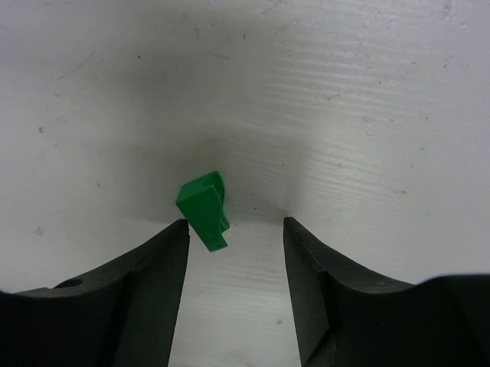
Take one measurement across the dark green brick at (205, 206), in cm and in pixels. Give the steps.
True size ≈ 3.5 cm
Endpoints: (193, 179), (224, 247)
Size in pixels = √((224 − 193)² + (247 − 179)²) = 75 px
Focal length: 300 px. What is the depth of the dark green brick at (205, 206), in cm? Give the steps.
Distance = focal length × true size / size in pixels = 300 × 3.5 / 75 = 14.0 cm
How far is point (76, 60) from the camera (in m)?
0.118
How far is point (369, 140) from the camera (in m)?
0.132
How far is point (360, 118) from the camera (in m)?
0.127
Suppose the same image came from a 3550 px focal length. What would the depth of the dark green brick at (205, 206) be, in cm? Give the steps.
Distance = focal length × true size / size in pixels = 3550 × 3.5 / 75 = 165.7 cm
